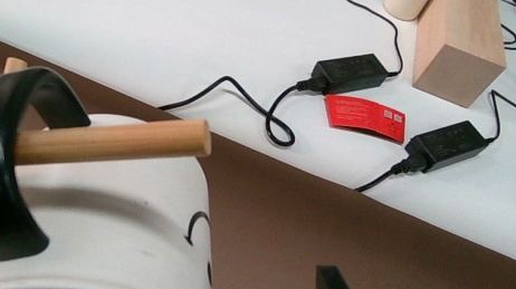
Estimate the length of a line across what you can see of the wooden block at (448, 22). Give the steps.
Actual size ≈ 12.9 cm
Edge pixels: (419, 20), (500, 28)
Size in the image = √((500 − 419)² + (28 − 20)²) = 81 px
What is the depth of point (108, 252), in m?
0.121
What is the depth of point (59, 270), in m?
0.113
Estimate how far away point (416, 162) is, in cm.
55.9
